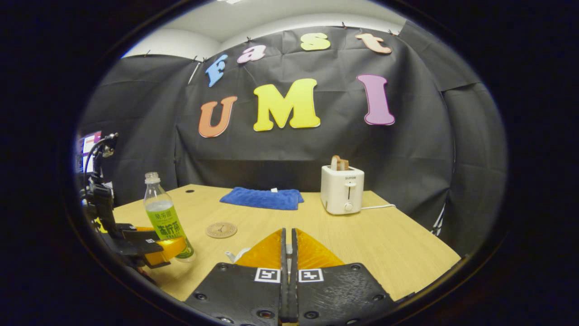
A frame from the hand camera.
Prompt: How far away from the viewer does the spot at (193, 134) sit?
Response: 0.850 m

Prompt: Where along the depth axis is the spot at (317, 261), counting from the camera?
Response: 0.081 m

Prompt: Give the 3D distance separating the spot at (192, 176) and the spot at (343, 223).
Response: 1.045 m

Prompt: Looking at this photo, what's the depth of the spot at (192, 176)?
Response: 0.897 m

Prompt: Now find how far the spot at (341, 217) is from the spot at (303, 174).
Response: 0.330 m

